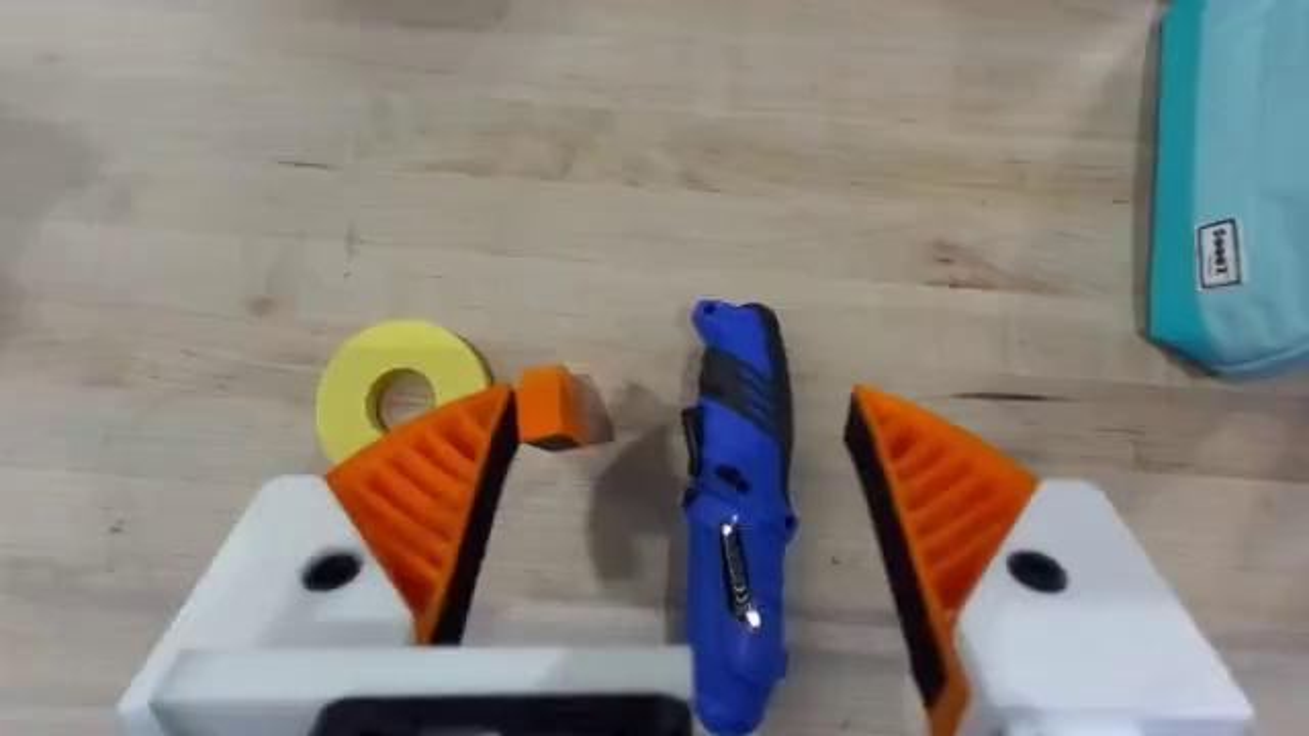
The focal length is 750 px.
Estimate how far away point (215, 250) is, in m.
0.419
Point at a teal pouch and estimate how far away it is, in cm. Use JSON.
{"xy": [1228, 187], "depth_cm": 36.8}
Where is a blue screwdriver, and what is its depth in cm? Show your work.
Position in the image: (737, 514)
Edges: (684, 519), (794, 516)
Apparent size = √((794 - 684)² + (519 - 516)²) = 110 px
True size ≈ 5.3 cm
Distance = focal length × true size / apparent size = 750 × 5.3 / 110 = 36.1 cm
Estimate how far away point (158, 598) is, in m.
0.387
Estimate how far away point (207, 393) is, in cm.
40.5
